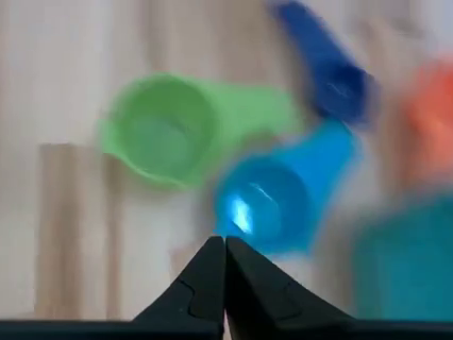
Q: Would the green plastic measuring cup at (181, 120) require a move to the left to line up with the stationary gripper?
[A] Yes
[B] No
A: [B] No
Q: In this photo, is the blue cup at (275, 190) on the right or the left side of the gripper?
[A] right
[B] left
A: [A] right
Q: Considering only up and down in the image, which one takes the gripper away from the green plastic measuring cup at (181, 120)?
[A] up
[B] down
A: [B] down
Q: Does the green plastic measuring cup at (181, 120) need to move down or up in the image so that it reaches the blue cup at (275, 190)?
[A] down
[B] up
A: [A] down
